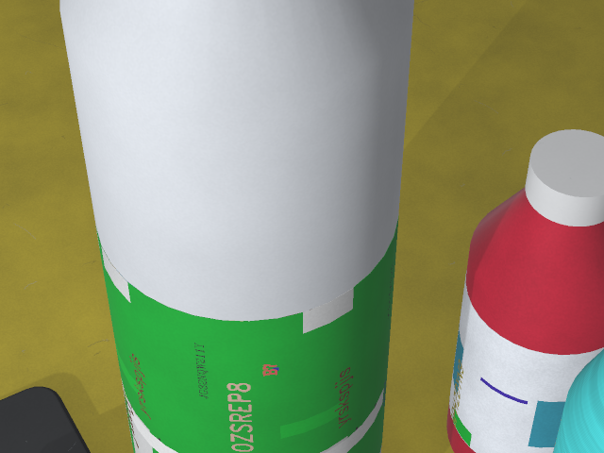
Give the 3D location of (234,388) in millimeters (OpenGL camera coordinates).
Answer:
(-19, -46, -386)

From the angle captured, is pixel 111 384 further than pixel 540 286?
Yes

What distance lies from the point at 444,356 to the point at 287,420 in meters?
0.162

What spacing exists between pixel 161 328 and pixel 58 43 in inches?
13.42

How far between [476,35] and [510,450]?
0.269 m

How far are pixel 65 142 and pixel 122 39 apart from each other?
33.3 cm

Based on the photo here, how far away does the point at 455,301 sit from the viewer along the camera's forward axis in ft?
1.866

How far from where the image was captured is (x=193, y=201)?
331 mm

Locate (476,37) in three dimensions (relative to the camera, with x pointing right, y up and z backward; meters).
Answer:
(0.088, 0.096, -0.687)

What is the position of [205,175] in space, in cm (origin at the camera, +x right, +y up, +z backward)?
(-2.3, 1.2, -32.4)

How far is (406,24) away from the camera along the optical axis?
12.84 inches

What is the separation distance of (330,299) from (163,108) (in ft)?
0.274

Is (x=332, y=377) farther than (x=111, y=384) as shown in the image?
No

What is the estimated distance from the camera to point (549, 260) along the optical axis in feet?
1.397

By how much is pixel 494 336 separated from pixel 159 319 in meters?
0.129

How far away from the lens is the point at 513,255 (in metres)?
0.433

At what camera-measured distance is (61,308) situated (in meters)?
0.567

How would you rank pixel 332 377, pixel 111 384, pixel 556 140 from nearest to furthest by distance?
1. pixel 332 377
2. pixel 556 140
3. pixel 111 384

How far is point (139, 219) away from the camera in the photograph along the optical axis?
34.6 cm

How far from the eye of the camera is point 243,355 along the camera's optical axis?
37.4 cm

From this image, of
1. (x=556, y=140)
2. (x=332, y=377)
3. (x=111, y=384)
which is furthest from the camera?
(x=111, y=384)

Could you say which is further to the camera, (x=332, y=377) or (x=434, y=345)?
(x=434, y=345)

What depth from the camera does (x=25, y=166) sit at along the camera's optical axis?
0.624m
